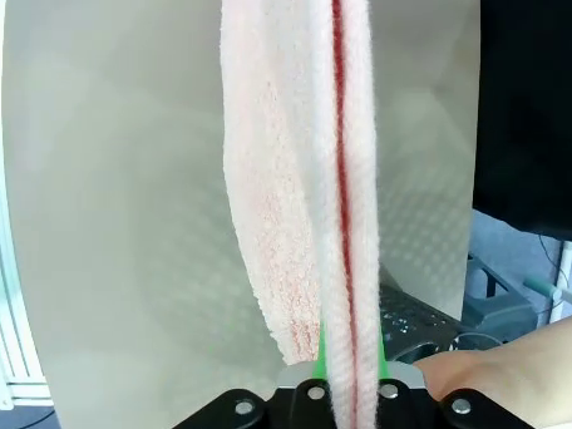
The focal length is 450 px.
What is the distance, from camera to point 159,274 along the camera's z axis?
524mm

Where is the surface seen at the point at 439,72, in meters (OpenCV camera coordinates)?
(0.195, -0.185, 0.540)

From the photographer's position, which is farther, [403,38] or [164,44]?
[403,38]

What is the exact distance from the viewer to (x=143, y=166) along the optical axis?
493 mm

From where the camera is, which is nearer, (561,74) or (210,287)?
(561,74)

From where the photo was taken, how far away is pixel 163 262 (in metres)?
0.522

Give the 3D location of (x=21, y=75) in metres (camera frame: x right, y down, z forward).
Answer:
(-0.304, -0.155, 0.440)

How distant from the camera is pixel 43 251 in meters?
0.487

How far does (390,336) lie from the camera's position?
0.413 meters

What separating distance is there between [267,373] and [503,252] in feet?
4.969

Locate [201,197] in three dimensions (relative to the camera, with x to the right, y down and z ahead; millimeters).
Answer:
(-97, -19, 515)

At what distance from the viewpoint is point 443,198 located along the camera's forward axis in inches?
22.90

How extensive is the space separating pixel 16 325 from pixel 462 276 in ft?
2.299

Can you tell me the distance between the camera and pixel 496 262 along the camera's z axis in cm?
176.2

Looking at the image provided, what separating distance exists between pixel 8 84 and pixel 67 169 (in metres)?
0.125

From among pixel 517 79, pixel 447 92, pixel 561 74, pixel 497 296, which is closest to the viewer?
pixel 561 74

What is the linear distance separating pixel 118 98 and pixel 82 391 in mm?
378

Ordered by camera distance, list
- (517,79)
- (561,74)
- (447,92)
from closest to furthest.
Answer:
(561,74)
(517,79)
(447,92)

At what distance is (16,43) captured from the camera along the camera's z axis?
0.429 m

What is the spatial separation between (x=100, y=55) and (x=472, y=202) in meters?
0.511

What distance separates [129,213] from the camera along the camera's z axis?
0.502m

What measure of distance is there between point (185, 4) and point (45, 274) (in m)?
0.351

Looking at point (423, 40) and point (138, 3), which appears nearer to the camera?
point (138, 3)
